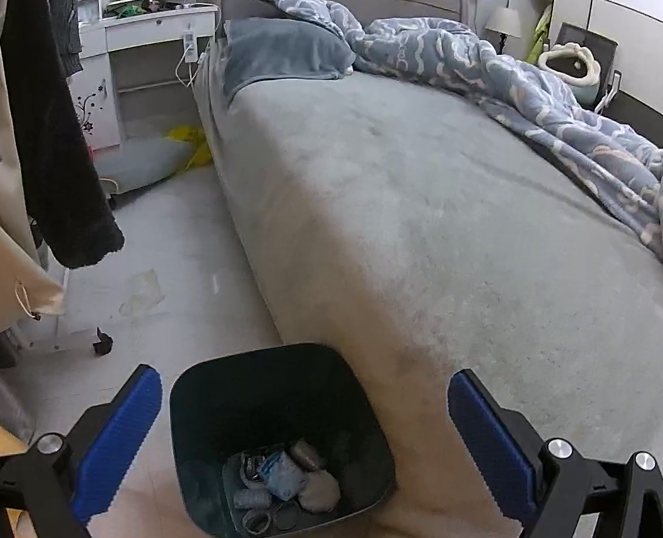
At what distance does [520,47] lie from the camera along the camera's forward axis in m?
2.106

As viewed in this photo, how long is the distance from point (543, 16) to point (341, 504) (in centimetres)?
317.1

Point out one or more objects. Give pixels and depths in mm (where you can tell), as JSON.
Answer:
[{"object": "grey cushion", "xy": [142, 165], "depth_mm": 1165}, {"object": "wardrobe", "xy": [622, 27]}, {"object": "white dressing table", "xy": [151, 30], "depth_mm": 1115}, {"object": "dark bin", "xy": [194, 425], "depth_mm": 411}]

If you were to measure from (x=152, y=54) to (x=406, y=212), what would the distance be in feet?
5.335

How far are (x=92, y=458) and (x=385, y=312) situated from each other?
29.2 centimetres

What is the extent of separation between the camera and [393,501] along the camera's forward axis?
1.005ft

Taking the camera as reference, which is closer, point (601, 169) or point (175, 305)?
point (601, 169)

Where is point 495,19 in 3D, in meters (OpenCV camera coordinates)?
(1.183, -1.723, 1.869)

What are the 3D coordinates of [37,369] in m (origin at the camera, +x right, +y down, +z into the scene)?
(-0.678, 0.237, 0.605)

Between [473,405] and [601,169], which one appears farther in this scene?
[601,169]

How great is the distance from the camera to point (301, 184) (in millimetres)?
510

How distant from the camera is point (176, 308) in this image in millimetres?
816

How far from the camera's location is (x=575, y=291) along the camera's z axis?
0.315 meters

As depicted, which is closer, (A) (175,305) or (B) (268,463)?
(B) (268,463)

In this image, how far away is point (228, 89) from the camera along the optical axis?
93.1 centimetres

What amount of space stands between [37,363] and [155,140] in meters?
1.054

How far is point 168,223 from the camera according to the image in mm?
1071

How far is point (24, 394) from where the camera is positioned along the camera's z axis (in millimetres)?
550
